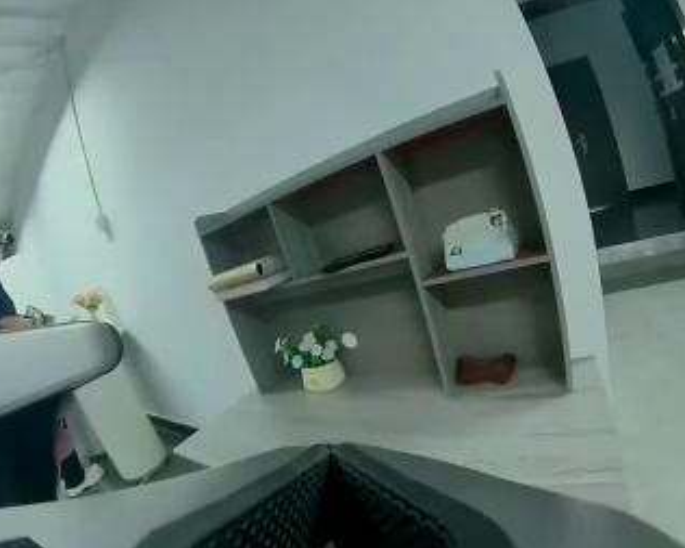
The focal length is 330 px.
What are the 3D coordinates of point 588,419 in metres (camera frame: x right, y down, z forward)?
(0.409, 0.239, 0.440)

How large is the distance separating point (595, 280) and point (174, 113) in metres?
1.317

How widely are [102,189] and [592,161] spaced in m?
5.085

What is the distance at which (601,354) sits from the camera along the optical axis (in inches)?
23.24

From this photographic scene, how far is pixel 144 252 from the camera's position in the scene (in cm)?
132.2

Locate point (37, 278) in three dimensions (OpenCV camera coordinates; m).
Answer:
(-3.082, 0.031, 2.593)

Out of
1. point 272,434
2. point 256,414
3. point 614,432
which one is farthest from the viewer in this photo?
point 256,414

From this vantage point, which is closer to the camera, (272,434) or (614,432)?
(614,432)

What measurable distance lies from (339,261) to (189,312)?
2.728 feet

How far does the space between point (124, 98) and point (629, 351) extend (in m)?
2.864

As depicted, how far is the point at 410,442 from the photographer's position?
1.858 feet

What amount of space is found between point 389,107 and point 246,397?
0.945 m

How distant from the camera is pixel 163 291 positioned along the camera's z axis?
1318 millimetres

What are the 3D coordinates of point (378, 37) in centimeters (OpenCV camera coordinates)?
(8.1, -53.0, 64.0)

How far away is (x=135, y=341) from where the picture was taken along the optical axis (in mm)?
1633

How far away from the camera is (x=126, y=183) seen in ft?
4.148

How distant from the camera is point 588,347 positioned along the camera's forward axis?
0.601m

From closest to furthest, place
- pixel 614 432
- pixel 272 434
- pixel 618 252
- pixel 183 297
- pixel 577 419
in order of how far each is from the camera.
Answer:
pixel 614 432 < pixel 577 419 < pixel 272 434 < pixel 183 297 < pixel 618 252

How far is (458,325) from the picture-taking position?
29.18 inches

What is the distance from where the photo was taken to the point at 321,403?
823 millimetres

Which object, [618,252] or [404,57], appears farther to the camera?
[618,252]

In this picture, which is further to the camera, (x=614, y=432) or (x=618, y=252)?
(x=618, y=252)

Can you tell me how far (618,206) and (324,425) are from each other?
4.782 m
